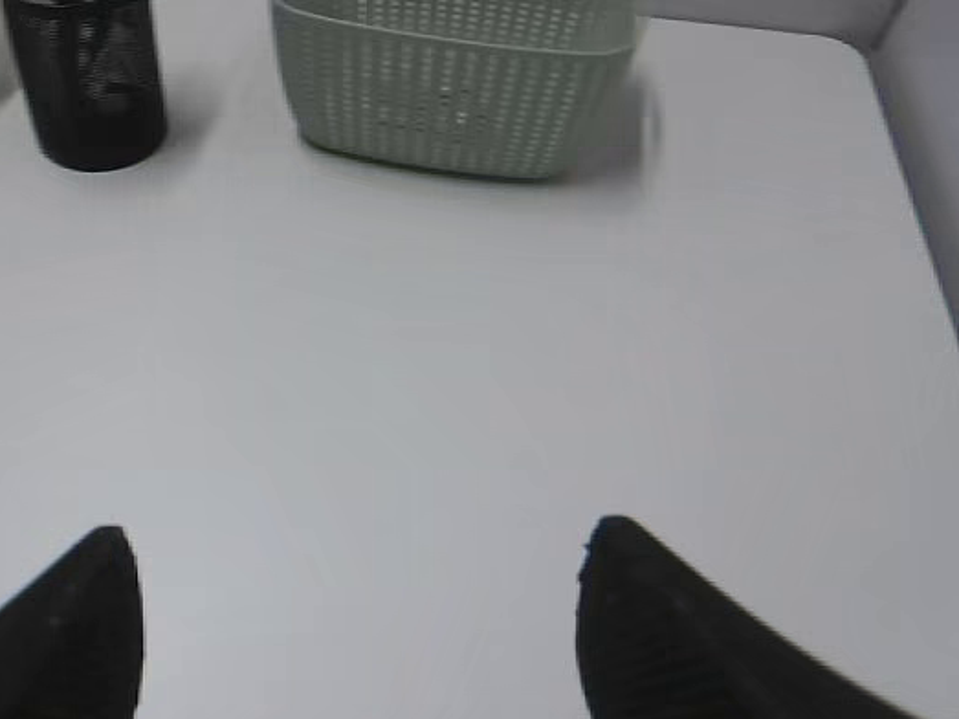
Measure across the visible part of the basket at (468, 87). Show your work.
Actual span ≈ 17.6 cm
Opposite edges: (285, 89), (613, 89)
Span in pixels = 613 - 285 = 328 px
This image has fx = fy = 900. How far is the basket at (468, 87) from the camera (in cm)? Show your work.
Distance from the camera = focal length · actual span / span in pixels = 900 · 17.6 / 328 = 48.3 cm
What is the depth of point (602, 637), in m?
0.112
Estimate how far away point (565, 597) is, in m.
0.364
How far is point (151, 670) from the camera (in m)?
0.340
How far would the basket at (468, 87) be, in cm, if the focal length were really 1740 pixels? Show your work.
Distance from the camera = focal length · actual span / span in pixels = 1740 · 17.6 / 328 = 93.4 cm
